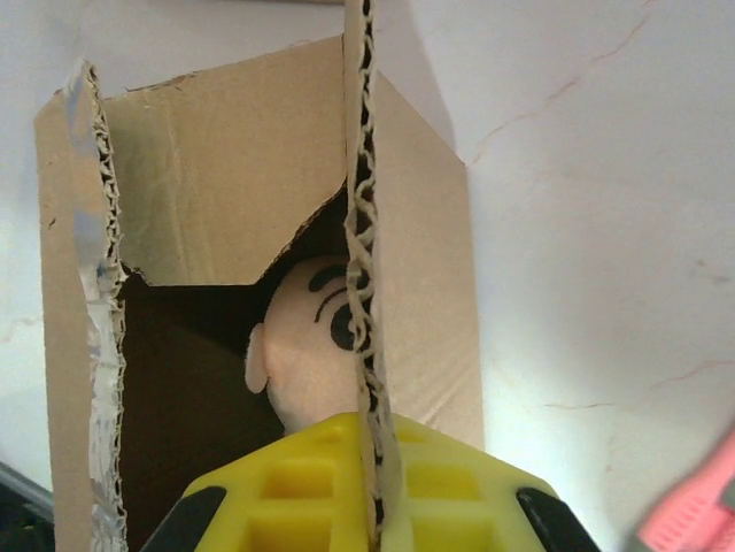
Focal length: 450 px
Q1. Distance of the spot at (332, 483) from the lens? I need it in inches. Leave out the unit.
A1. 3

Q2. I need to know which is nearer the camera, the spot at (573, 45) or the spot at (32, 481).
A2. spot at (573, 45)

Q3. how far is it the spot at (573, 45) to the spot at (183, 30)
I need it in inches. Leave out the unit.
A3. 11

Q4. The spot at (613, 219) is how far from the camera? I need it in inches. Leave out the unit.
A4. 10

Q5. Need depth of the spot at (702, 89) from the camera. I need it in inches. Leave out the unit.
A5. 9

Q6. Of the spot at (183, 30) and the spot at (583, 146), which sits deeper in the scene?
A6. spot at (183, 30)

